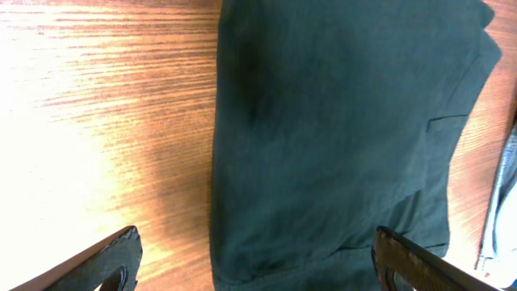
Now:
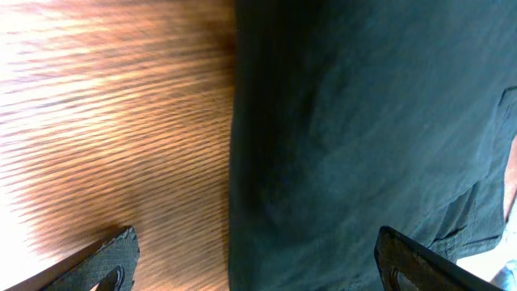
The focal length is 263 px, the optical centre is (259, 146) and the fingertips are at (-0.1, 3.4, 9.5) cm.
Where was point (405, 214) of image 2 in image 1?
[349, 211]
